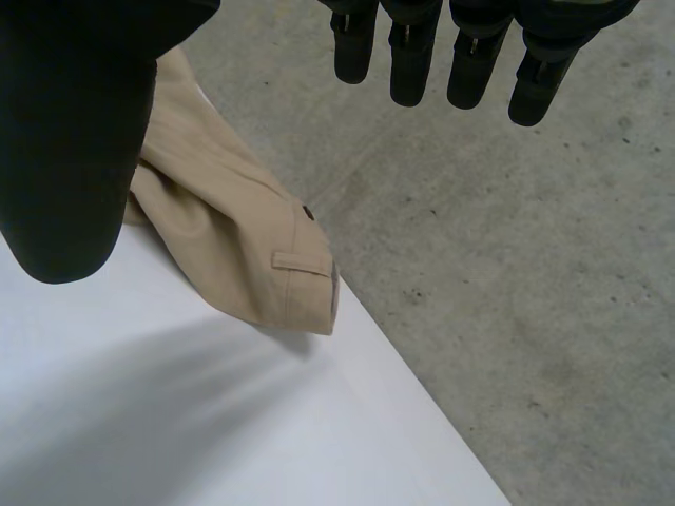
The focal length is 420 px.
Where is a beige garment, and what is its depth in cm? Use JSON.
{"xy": [251, 250], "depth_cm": 34.7}
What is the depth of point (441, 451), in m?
0.492
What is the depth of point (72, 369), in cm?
23.9
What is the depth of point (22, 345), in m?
0.229
